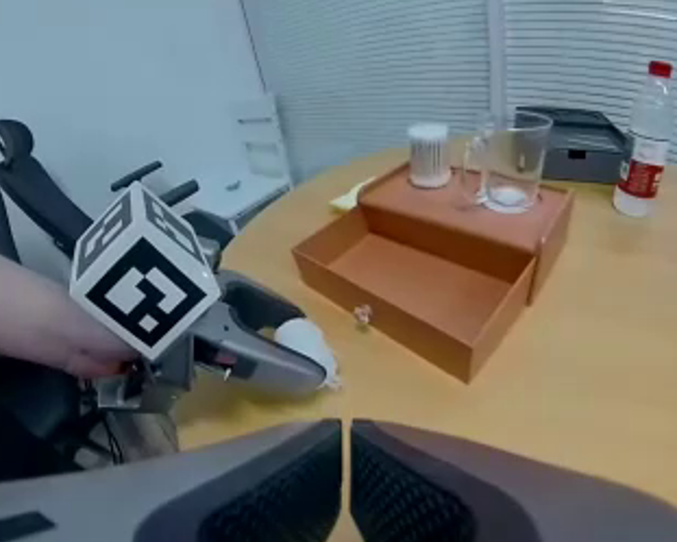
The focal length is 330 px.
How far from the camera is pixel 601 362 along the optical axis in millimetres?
246

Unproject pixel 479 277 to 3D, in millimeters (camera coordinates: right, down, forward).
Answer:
(162, 8, 356)

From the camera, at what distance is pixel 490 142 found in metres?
0.300

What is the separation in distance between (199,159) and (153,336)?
1.609 metres

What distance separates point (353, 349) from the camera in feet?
1.068

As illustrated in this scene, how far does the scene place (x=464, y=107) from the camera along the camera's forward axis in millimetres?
899

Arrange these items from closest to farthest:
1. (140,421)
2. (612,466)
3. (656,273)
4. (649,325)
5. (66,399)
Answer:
(612,466) < (649,325) < (656,273) < (66,399) < (140,421)

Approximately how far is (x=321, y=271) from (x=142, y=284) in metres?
0.211

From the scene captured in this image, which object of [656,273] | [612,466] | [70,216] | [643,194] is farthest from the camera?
[70,216]

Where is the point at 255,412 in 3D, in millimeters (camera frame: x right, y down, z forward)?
(-76, 130, 286)

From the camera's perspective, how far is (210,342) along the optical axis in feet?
0.683

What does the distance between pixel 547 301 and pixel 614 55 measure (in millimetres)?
733

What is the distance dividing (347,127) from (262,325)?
3.739 ft

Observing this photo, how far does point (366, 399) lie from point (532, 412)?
0.141m

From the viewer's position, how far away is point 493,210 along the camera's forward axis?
350 millimetres

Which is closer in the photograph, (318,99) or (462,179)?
(462,179)

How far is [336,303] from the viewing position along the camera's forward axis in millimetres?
381

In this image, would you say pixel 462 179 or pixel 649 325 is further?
pixel 462 179

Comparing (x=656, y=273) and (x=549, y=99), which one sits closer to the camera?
(x=656, y=273)

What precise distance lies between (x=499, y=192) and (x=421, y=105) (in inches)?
31.93

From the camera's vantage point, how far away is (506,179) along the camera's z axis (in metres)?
0.319

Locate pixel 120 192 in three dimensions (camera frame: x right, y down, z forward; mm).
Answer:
(-983, -349, 1314)

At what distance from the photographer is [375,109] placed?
44.32 inches
